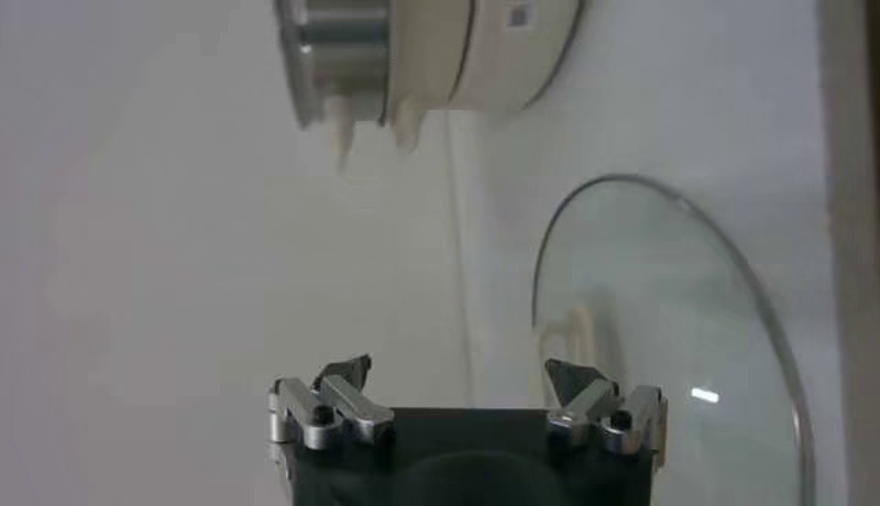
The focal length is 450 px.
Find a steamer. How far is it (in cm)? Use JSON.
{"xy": [344, 55], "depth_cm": 31.2}
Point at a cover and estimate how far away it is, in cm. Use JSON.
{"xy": [660, 358], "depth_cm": 30.4}
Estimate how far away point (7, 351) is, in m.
0.64
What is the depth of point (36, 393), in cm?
64.8
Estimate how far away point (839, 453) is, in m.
0.20
